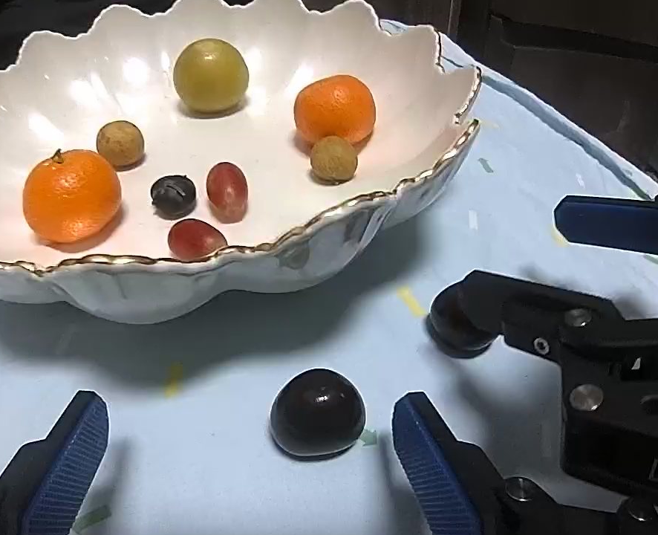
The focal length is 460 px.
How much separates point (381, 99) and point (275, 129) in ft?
0.21

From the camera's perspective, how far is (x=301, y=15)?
0.28 m

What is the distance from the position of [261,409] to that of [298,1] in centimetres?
26.8

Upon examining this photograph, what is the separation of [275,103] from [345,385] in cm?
20.8

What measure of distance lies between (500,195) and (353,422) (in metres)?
0.16

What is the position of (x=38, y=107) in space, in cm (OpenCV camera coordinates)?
(-17.6, -10.3, 22.9)

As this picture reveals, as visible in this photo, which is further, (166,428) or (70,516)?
(166,428)

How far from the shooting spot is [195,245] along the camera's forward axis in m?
0.17

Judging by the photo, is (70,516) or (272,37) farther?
(272,37)

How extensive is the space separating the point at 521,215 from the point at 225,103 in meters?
0.18

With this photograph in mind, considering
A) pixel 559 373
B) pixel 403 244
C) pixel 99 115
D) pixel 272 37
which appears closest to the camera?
pixel 559 373

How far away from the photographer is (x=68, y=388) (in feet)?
0.46

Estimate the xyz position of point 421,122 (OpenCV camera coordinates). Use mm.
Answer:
(47, -70, 213)

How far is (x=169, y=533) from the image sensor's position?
0.362 ft

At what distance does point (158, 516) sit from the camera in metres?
0.11

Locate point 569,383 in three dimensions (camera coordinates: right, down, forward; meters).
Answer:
(0.051, 0.023, 0.084)

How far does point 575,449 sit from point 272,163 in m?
0.20

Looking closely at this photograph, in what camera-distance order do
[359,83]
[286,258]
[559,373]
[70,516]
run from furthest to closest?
[359,83] → [559,373] → [286,258] → [70,516]

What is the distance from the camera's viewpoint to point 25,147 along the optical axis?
0.22 meters

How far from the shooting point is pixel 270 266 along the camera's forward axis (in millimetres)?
120

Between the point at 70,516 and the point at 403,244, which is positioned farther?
the point at 403,244

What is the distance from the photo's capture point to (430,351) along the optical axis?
16.4 cm

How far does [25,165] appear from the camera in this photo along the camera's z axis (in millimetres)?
212
